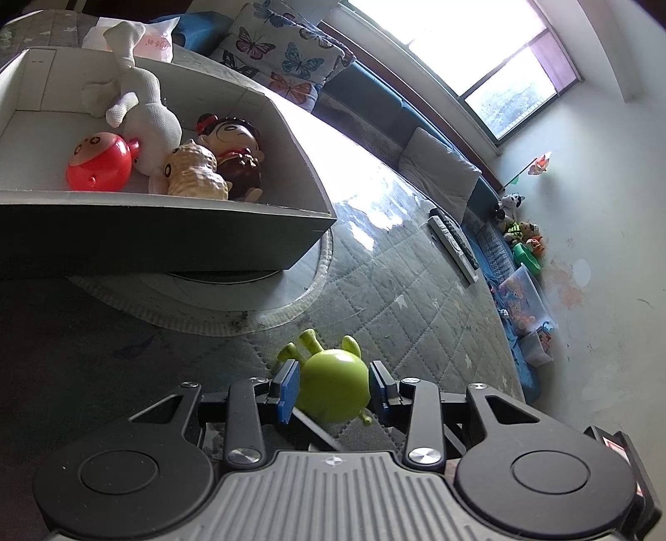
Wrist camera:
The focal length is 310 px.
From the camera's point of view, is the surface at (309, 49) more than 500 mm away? Yes
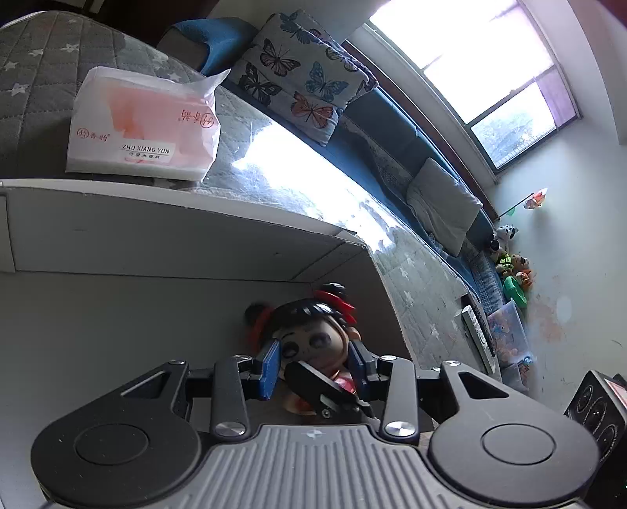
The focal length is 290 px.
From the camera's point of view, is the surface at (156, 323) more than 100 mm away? Yes
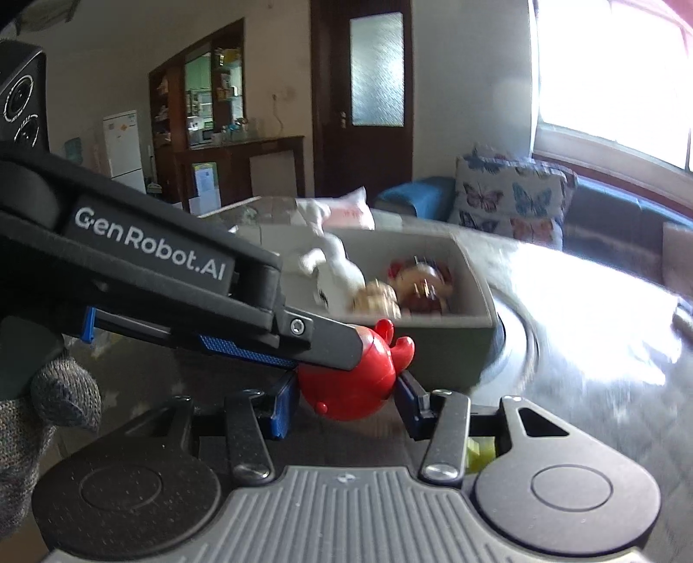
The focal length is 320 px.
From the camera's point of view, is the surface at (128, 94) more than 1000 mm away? Yes
